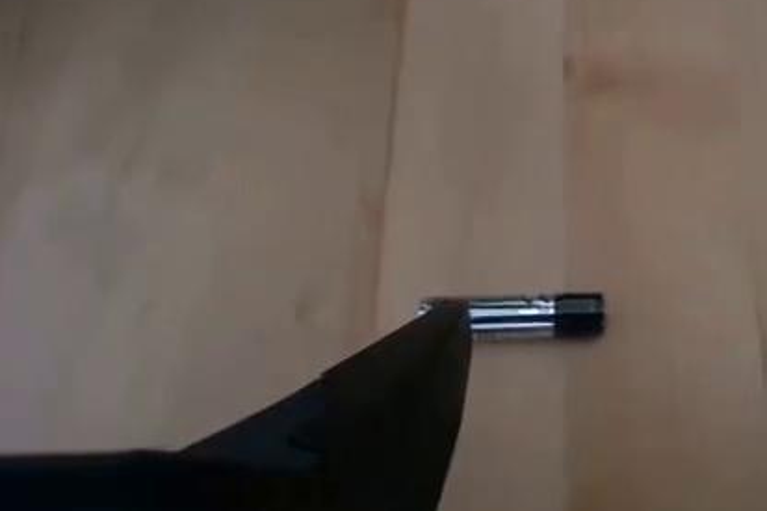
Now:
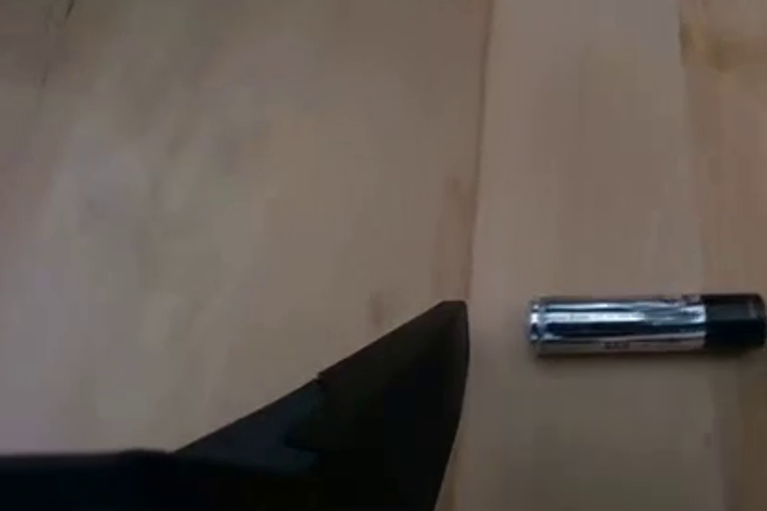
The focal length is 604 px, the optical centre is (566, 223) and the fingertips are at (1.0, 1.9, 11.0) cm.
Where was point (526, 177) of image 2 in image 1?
[427, 191]
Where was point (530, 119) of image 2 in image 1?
[432, 139]
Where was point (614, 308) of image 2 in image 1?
[485, 306]
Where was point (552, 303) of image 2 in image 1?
[437, 302]
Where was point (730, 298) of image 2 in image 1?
[578, 296]
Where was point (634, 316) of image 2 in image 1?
[500, 312]
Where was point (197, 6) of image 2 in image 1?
[145, 28]
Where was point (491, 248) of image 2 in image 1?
[395, 254]
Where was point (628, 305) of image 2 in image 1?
[496, 303]
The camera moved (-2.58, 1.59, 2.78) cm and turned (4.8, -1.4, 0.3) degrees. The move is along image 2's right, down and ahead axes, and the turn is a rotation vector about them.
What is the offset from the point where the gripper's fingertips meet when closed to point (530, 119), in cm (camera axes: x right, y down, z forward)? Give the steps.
In image 1: (432, 139)
Lens distortion: small
Corrected for the turn = (432, 139) rotated by (-4.8, 1.4, -0.3) degrees = (448, 191)
Shift in x = 448 - 530 = -82 px
Pixels from centre = 448 - 566 = -118 px
Depth = (focal length · move right - pixels from centre · move ahead) / shift = (604 · (-2.58) - (-118) · 2.78) / (-82) = (-1558.32 - (-328.04)) / (-82) = -1230.28 / (-82) = 15.0 cm
Right of the camera = (x - centre x) · depth / focal length = (530 - 566) · 15.0 / 604 = -0.9 cm
Down from the camera = (y - centre y) · depth / focal length = (119 - 223) · 15.0 / 604 = -2.6 cm
From the fingertips = (right, down, depth) - fingertips = (-0.9, -2.6, 15.0) - (1.0, 1.9, 11.0) = (-1.9, -4.5, 4.0) cm
Would the fingertips close on that exact spot? no
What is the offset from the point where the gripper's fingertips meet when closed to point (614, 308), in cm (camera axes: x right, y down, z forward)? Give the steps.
In image 1: (485, 306)
Lens distortion: small
Corrected for the turn = (485, 306) rotated by (-4.8, 1.4, -0.3) degrees = (499, 358)
Shift in x = 499 - 614 = -115 px
Pixels from centre = 499 - 566 = -67 px
Depth = (focal length · move right - pixels from centre · move ahead) / shift = (604 · (-2.58) - (-67) · 2.78) / (-115) = (-1558.32 - (-186.26)) / (-115) = -1372.06 / (-115) = 11.9 cm
Right of the camera = (x - centre x) · depth / focal length = (614 - 566) · 11.9 / 604 = 0.9 cm
Down from the camera = (y - centre y) · depth / focal length = (308 - 223) · 11.9 / 604 = 1.7 cm
From the fingertips = (right, down, depth) - fingertips = (0.9, 1.7, 11.9) - (1.0, 1.9, 11.0) = (-0.1, -0.2, 0.9) cm
Would the fingertips close on that exact spot? maybe
